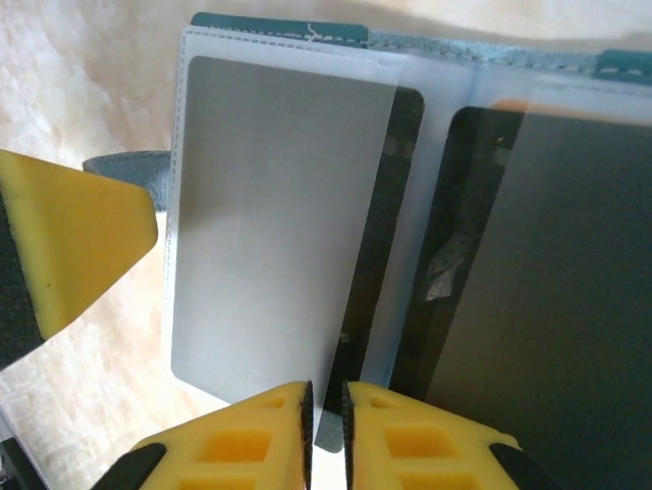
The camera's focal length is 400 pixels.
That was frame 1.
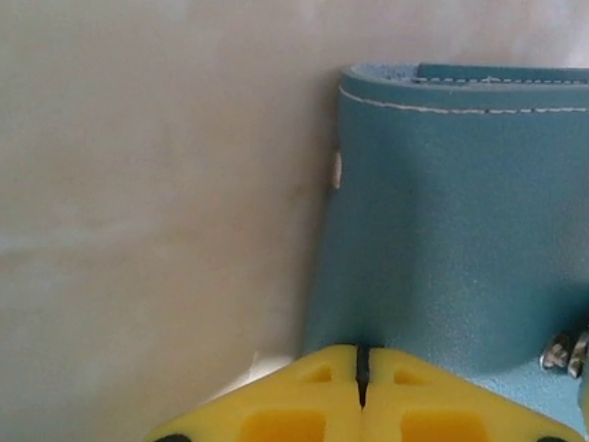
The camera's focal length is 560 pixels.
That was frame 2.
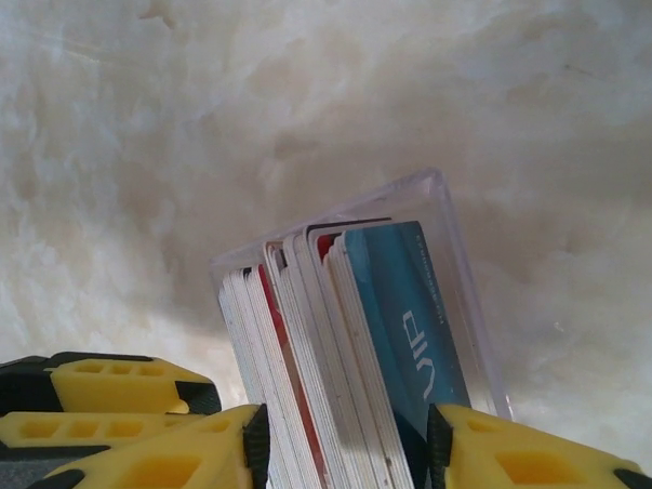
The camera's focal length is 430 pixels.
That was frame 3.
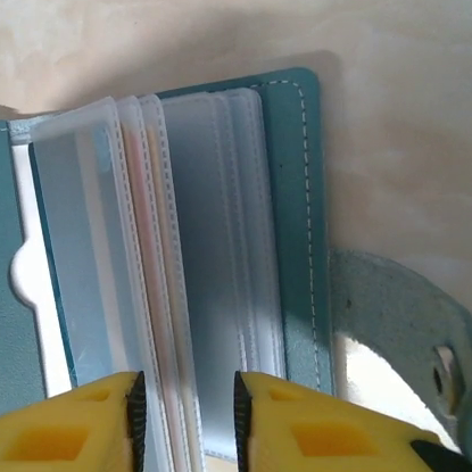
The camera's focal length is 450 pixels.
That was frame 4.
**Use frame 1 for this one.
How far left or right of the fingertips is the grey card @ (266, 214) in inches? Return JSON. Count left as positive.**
{"left_in": 0.6}

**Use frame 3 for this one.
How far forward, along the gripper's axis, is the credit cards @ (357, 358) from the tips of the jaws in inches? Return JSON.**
{"estimate_in": 0.5}

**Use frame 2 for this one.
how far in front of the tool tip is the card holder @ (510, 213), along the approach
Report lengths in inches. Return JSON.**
{"estimate_in": 0.3}

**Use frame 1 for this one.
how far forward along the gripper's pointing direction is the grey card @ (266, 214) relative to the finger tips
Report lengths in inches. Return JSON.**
{"estimate_in": 0.7}

